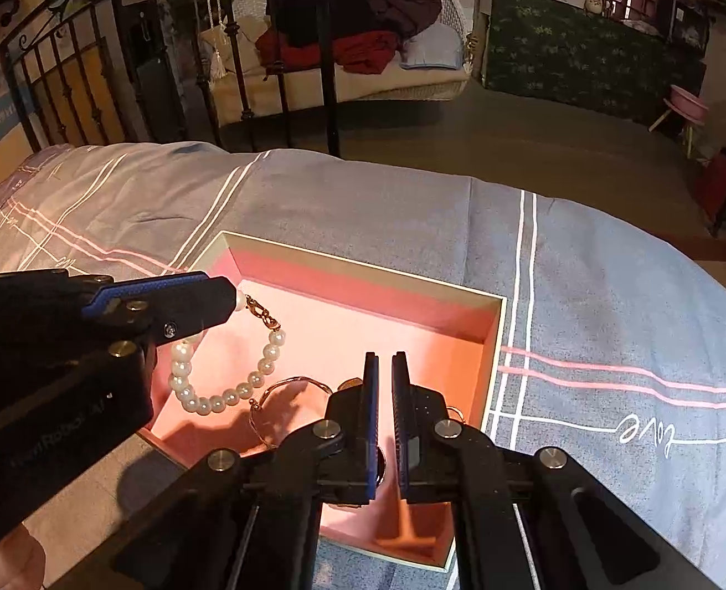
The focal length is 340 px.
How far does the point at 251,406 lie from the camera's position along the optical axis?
0.202 m

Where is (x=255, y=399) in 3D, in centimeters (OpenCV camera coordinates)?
(-7.0, 6.7, 20.5)

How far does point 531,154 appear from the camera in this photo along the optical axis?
1.331 m

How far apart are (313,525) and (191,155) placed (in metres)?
0.525

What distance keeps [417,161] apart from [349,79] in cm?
43.6

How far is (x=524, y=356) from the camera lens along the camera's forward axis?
0.210 meters

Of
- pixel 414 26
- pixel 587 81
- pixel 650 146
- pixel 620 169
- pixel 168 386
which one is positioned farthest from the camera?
pixel 587 81

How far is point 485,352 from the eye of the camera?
0.198 metres

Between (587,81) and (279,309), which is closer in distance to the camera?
(279,309)

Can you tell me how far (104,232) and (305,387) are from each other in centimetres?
35.2

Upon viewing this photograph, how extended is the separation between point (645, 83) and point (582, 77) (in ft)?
1.889

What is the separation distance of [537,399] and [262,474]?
18.2cm

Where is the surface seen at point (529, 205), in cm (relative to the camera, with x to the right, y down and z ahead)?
(16.3, -8.6, 29.8)

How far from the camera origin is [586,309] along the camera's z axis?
22.3 cm

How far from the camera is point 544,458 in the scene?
65 mm

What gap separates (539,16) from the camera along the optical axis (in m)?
1.343

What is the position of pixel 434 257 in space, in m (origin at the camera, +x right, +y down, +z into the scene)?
(0.058, -0.030, 0.268)

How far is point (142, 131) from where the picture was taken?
0.898 metres

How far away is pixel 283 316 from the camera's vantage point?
24.3 centimetres

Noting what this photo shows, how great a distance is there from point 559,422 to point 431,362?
94mm

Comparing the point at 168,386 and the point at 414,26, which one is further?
the point at 414,26

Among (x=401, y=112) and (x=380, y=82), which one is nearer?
(x=380, y=82)

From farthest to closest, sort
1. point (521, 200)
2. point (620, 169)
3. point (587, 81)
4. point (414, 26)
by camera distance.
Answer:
point (587, 81), point (620, 169), point (414, 26), point (521, 200)
